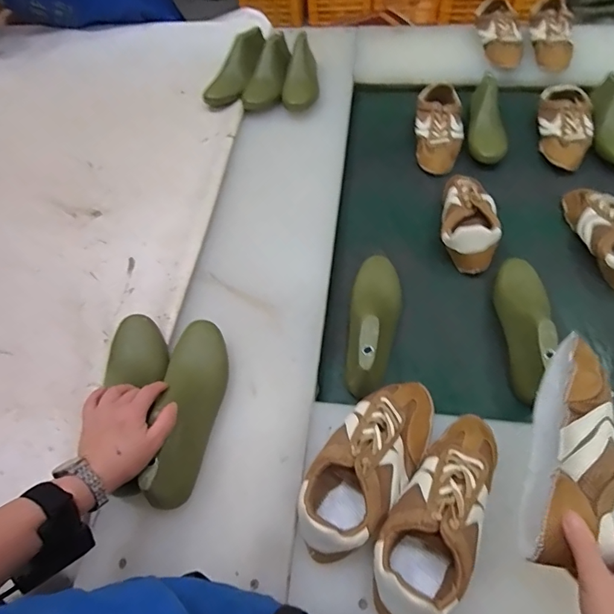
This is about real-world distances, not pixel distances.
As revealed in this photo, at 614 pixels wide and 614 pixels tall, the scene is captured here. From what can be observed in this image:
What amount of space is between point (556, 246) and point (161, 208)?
72.9 centimetres

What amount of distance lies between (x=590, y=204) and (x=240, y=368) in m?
0.68

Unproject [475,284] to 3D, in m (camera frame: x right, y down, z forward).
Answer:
(0.288, -0.039, 0.744)

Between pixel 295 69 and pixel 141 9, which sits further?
pixel 141 9

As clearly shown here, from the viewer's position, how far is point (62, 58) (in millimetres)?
1194

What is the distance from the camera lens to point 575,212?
0.80m

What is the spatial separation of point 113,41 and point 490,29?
98.4 cm

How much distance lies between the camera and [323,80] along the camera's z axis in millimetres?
1021

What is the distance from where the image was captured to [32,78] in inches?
47.80

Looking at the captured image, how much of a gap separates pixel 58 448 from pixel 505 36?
4.116ft

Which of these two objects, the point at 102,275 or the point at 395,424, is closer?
the point at 395,424

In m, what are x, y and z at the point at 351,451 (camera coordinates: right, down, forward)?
(0.051, 0.163, 0.489)

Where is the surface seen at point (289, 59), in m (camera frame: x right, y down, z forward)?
(-0.040, -0.578, 1.014)

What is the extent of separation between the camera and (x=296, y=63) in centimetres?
100.3

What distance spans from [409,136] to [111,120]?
0.64m

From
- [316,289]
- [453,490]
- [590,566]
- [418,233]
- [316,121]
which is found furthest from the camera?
[316,121]

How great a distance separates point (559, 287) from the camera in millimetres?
779

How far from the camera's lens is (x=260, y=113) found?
100.8 centimetres

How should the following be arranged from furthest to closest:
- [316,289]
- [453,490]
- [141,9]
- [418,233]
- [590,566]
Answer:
[141,9] → [418,233] → [316,289] → [453,490] → [590,566]

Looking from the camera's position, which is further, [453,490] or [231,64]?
[231,64]

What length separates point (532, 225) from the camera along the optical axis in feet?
2.66

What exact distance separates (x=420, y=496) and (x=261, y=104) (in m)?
0.89

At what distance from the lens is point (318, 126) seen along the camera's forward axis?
965mm
